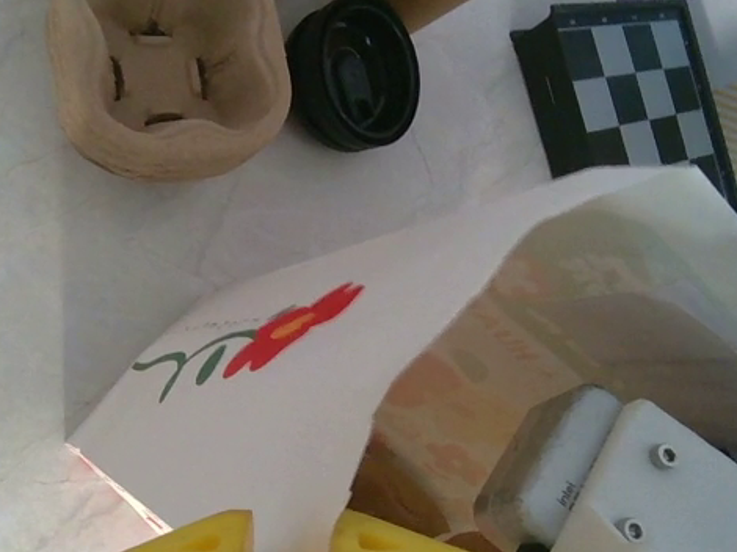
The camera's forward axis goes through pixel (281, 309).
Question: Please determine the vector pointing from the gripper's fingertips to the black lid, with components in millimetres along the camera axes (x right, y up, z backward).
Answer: (43, 197, -294)

